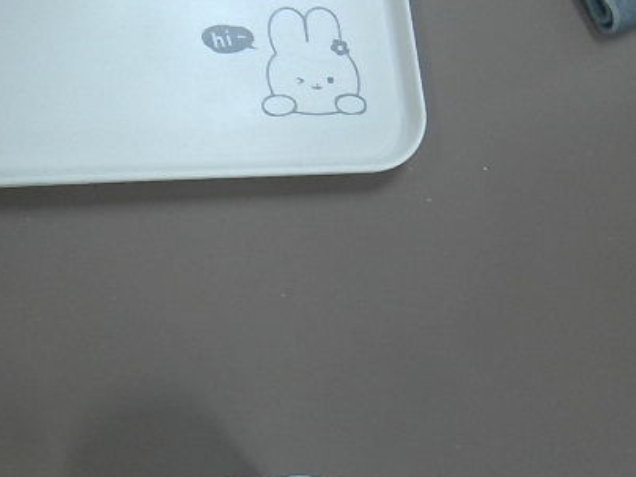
Camera distance of pixel (62, 131)? Reply in plain English.
Pixel (62, 131) appears at a camera distance of 352 mm.
How far into the scene is pixel (408, 126), counting from the camera? Reply in plain English.
From the lens, pixel (408, 126) is about 414 mm away.
In this picture, how far from the camera is pixel (44, 274)? Reply in plain English.
Pixel (44, 274) lies at roughly 335 mm from the camera.
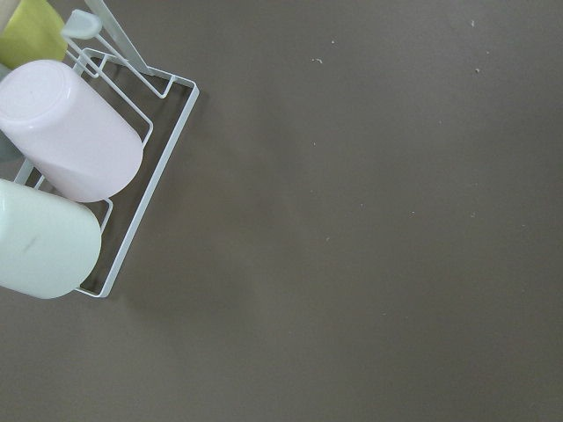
Camera distance of pixel (381, 93)? Reply in plain English.
Pixel (381, 93) appears at a camera distance of 415 mm.
How far into the scene is pixel (519, 69), counting from the camera? Reply in plain English.
From the lens, pixel (519, 69) is about 413 mm away.
In this picture, how far from the camera is pixel (103, 409)? Reply in plain English.
Pixel (103, 409) lies at roughly 364 mm from the camera.
